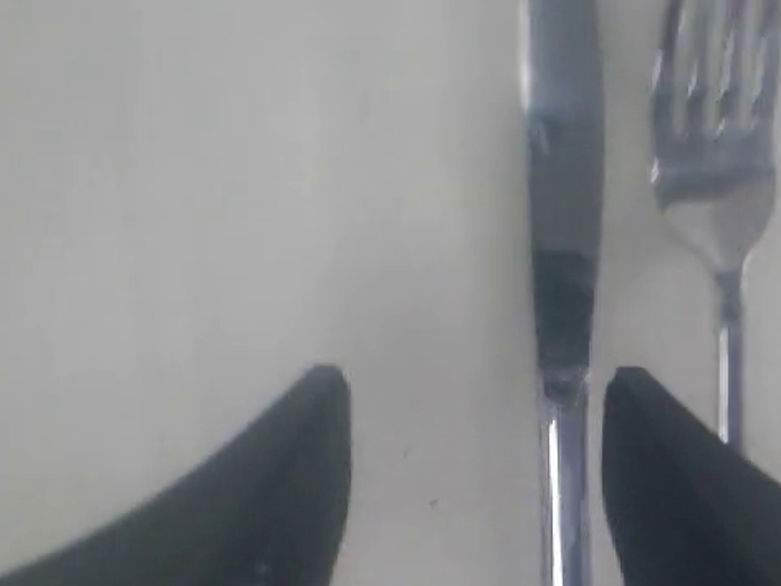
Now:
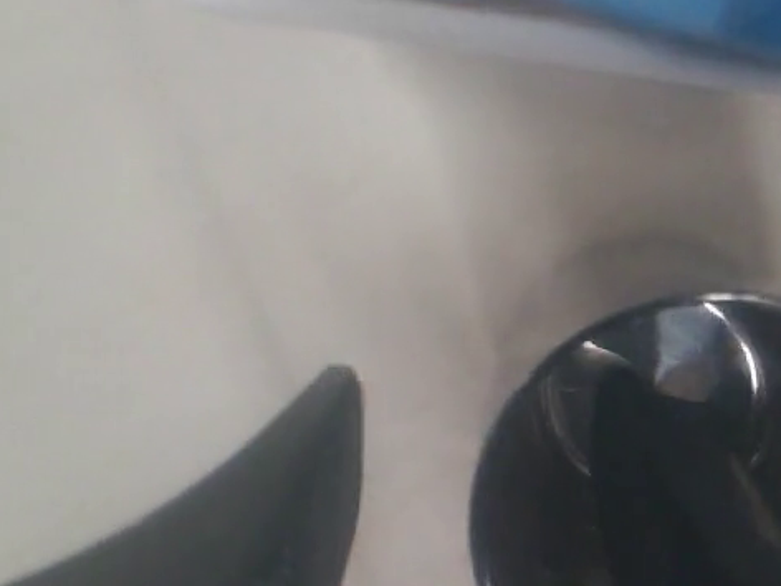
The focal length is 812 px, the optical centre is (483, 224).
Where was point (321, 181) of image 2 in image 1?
out of view
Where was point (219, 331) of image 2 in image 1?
out of view
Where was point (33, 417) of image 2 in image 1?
out of view
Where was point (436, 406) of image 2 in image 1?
out of view
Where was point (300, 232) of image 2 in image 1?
out of view
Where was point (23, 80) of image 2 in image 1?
out of view
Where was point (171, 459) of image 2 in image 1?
out of view
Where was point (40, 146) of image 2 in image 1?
out of view
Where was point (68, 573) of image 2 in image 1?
on the gripper
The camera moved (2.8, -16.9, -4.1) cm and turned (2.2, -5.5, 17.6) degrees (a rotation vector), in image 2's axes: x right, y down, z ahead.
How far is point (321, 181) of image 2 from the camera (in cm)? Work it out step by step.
Same point in image 1: out of view, so can't triangulate
Depth by eye ≈ 21.1 cm
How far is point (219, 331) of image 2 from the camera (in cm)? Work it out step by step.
Same point in image 1: out of view, so can't triangulate
Depth by eye ≈ 21.6 cm
